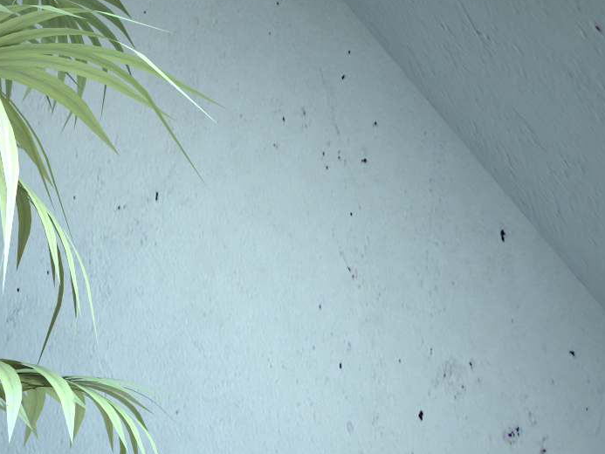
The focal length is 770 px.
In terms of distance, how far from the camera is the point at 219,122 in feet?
4.77

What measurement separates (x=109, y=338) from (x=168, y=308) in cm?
12

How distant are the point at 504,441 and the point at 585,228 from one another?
0.42 meters

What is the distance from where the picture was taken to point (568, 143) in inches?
46.7

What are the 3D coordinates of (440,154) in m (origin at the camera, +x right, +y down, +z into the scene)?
(0.26, -0.14, 1.49)

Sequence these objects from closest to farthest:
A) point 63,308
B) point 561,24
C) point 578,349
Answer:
point 561,24 → point 63,308 → point 578,349

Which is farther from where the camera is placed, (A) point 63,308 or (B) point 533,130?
(A) point 63,308

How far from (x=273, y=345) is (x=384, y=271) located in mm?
249

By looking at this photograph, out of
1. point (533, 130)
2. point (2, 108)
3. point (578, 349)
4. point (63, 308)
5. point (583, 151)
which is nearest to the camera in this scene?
point (2, 108)

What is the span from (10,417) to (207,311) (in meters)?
1.00

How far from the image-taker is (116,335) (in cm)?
139

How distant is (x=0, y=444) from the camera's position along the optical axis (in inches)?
53.0

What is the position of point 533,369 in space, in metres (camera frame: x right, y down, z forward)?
(0.43, 0.27, 1.46)

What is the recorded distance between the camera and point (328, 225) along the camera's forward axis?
4.77 ft

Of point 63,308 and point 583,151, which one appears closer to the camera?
point 583,151

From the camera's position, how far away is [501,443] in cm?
144

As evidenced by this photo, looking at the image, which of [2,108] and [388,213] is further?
[388,213]

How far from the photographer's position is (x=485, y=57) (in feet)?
3.98

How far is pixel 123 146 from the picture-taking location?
1.43 m

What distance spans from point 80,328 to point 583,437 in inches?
37.5

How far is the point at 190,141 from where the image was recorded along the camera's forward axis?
1.44m

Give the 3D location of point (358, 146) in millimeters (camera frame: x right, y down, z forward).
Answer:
(104, -151, 1476)

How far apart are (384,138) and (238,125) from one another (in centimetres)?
28
